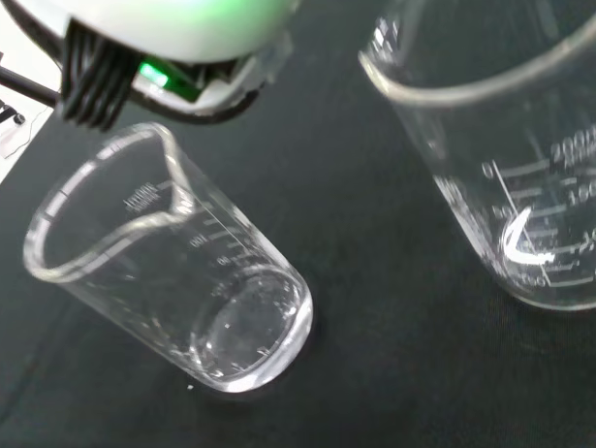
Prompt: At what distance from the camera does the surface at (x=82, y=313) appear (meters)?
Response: 0.353 m

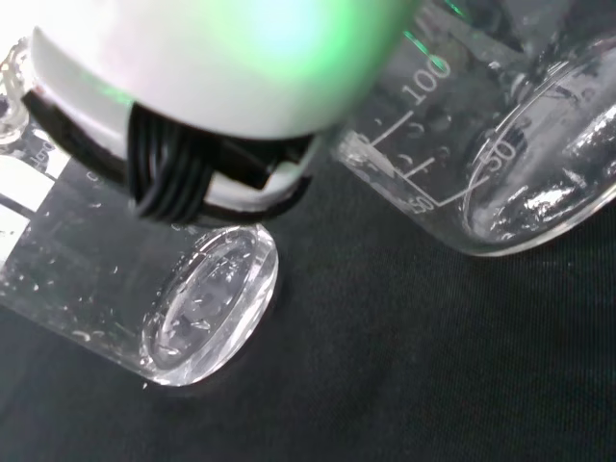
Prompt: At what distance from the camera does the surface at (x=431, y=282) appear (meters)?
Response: 0.143 m

